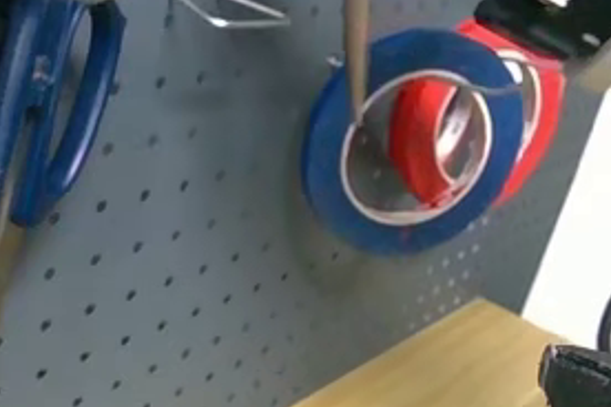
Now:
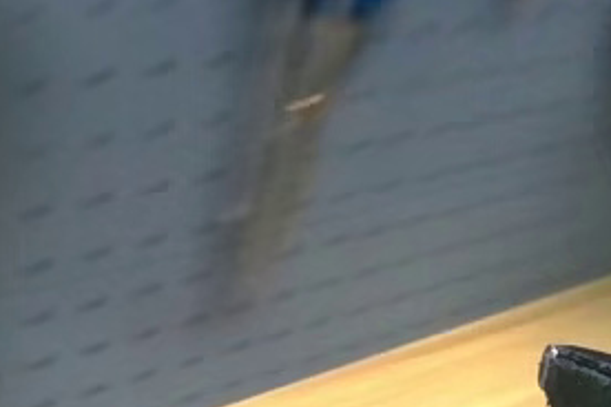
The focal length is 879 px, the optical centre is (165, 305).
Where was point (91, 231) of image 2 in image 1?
out of view
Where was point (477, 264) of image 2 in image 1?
out of view
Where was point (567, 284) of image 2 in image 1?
out of view
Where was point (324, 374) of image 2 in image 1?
out of view
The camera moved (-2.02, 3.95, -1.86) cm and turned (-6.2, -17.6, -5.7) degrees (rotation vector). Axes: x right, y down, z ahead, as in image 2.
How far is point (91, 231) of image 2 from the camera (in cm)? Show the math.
Same point in image 1: out of view, so can't triangulate
Depth: about 33.9 cm
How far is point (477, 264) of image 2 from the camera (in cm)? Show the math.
Same point in image 1: out of view, so can't triangulate
Depth: about 47.3 cm
